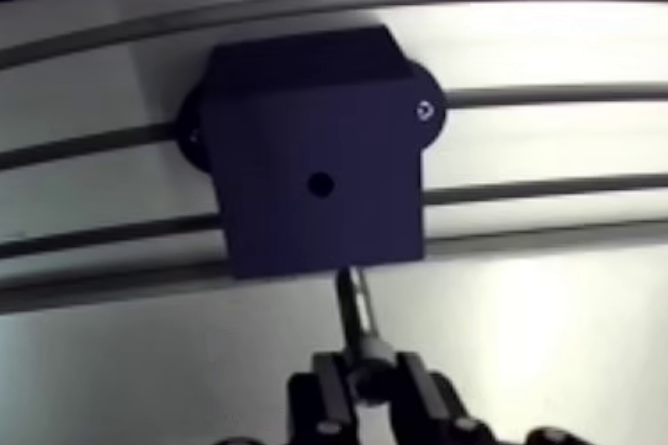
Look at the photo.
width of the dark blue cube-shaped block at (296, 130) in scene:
0.11 m
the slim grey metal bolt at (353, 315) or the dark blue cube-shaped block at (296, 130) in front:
the slim grey metal bolt
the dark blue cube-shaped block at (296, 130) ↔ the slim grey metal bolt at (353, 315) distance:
0.07 m
